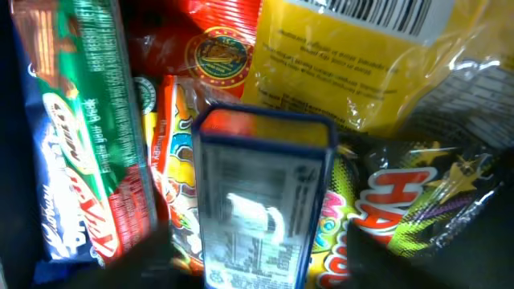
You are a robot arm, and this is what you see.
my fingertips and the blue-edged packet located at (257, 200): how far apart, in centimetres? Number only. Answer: 2.9
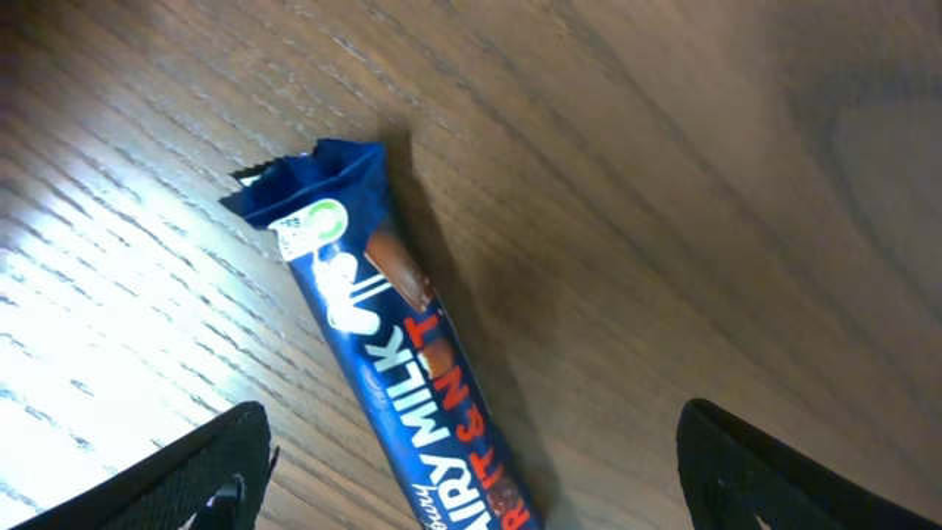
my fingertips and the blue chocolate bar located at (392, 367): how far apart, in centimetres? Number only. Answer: 3.1
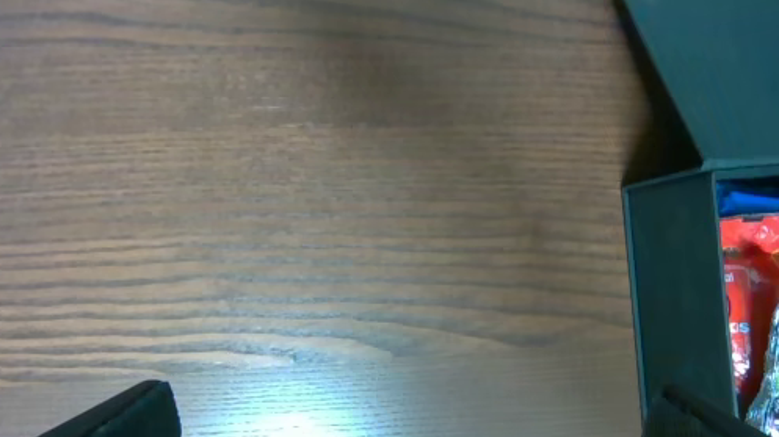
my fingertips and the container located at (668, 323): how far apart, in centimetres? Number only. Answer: 25.4
